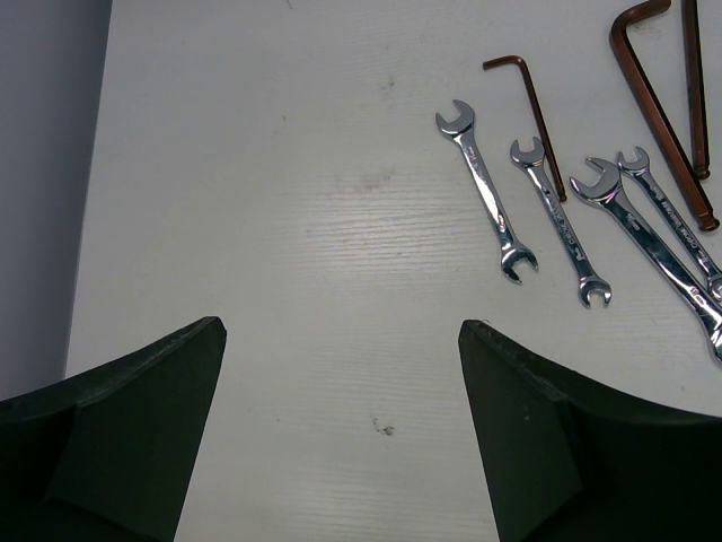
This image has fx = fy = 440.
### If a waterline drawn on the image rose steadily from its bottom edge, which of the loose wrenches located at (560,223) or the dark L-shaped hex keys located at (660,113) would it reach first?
The loose wrenches.

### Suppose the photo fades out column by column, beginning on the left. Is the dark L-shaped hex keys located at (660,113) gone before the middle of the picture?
No.

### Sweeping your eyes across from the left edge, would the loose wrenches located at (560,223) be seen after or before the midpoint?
After.

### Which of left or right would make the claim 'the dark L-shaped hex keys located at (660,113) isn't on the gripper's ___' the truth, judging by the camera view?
Left.

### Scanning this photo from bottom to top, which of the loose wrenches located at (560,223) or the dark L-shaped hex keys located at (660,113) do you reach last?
The dark L-shaped hex keys.

